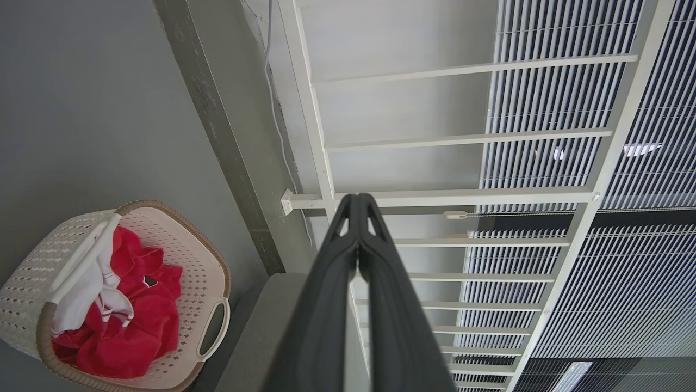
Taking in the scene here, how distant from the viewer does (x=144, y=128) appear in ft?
1.657

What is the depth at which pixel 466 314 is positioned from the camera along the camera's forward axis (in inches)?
47.95

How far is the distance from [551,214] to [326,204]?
0.788 metres

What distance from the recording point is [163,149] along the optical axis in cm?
54.6

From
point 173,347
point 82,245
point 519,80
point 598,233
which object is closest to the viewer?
point 82,245

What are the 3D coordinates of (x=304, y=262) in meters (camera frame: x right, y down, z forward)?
(-0.176, 0.314, 1.106)

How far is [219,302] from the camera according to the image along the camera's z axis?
502 mm

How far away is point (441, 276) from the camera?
3.469 feet

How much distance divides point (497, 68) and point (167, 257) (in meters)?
0.819

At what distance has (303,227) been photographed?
111.1cm

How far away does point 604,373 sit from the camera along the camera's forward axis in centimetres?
139.2

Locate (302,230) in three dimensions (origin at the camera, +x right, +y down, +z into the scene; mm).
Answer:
(-183, 176, 1097)

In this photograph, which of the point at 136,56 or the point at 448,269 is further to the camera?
the point at 448,269

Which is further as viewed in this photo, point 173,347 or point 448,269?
point 448,269

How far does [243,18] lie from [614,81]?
39.12 inches

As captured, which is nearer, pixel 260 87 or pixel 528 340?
pixel 260 87

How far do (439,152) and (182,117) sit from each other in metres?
0.844

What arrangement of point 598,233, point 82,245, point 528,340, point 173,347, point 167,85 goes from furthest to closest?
point 528,340, point 598,233, point 167,85, point 173,347, point 82,245

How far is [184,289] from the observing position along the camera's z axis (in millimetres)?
519

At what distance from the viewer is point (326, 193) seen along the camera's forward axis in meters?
0.879

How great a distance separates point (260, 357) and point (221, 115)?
55.4cm

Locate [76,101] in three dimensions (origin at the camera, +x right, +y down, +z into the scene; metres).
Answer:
(-0.418, -0.132, 0.389)

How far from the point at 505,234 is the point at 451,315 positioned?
1.696ft
